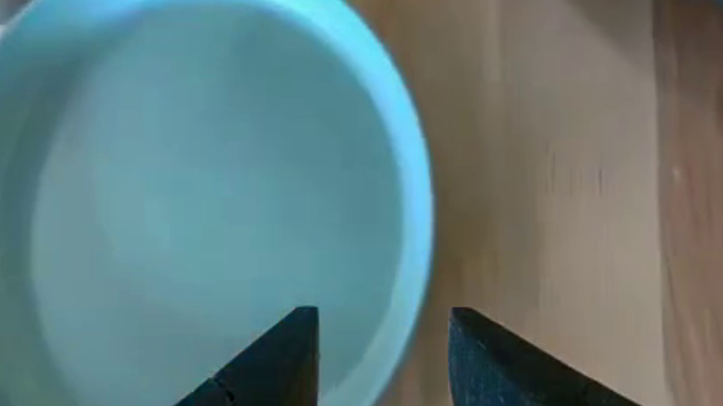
| TCP lateral offset to the pale green plate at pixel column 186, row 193 | 7 centimeters left. |
| fingers to the pale green plate forward along the approach axis | 11 centimeters. |
